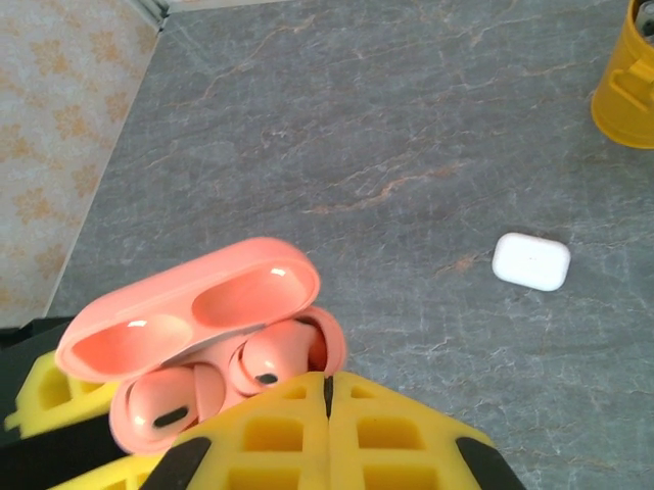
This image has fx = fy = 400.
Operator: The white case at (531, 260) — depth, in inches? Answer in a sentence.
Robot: The distance from the camera to the white case at (531, 260) is 13.5 inches.
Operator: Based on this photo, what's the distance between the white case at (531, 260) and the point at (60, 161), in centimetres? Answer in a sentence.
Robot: As the crow flies, the white case at (531, 260) to the point at (60, 161) is 67.9 centimetres.
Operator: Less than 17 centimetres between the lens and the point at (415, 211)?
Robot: nope
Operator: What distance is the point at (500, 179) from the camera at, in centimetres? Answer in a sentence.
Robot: In this image, the depth of the point at (500, 179) is roughly 39.2 centimetres.
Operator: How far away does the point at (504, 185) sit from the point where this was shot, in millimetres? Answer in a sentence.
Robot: The camera is separated from the point at (504, 185) by 390 millimetres.
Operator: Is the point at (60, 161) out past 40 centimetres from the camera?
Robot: yep
